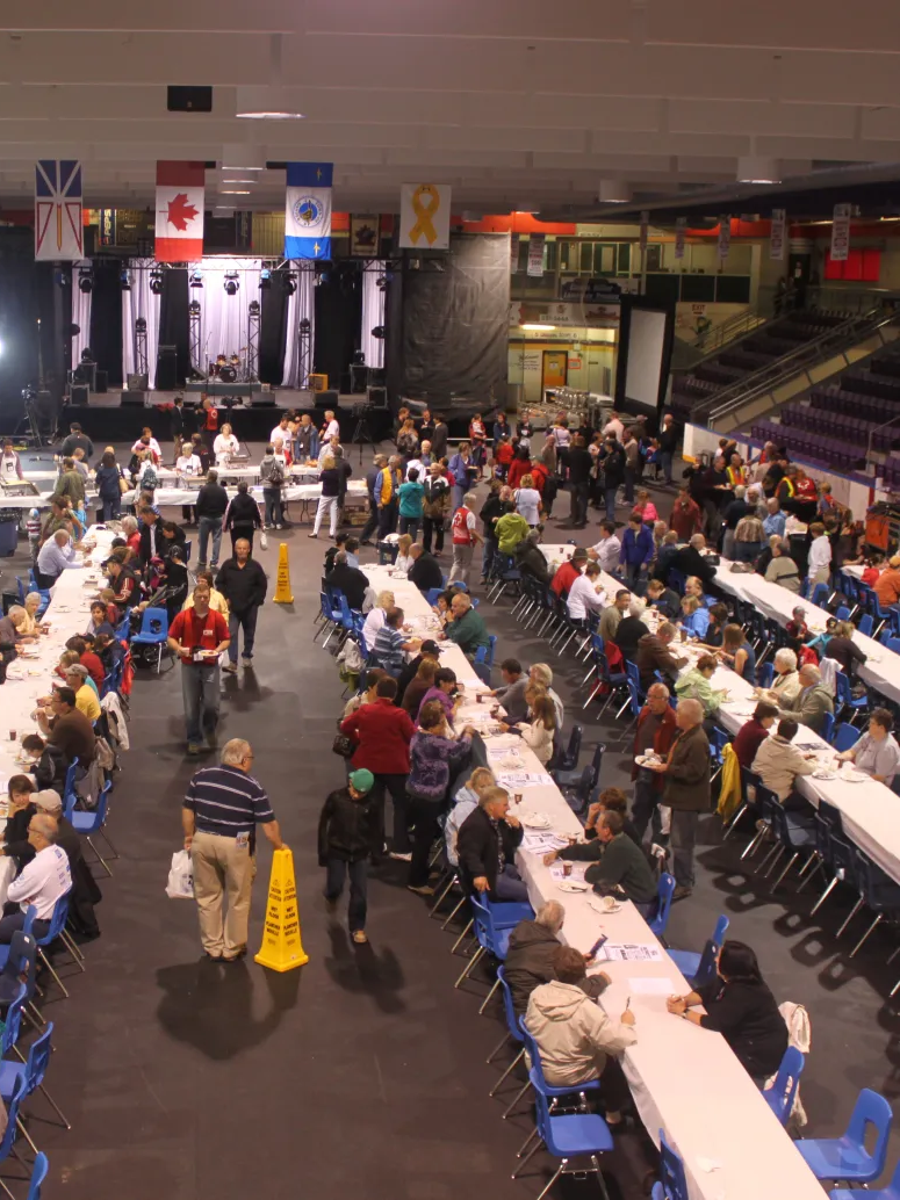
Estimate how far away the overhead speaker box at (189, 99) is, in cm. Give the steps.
Endpoints: (166, 99), (213, 99)
Real size ≈ 31.4 cm
Size in the image = 213 - 166 = 47 px
Focal length ≈ 1410 px
Distance = focal length * real size / size in the image = 1410 * 31.4 / 47 = 942.0 cm
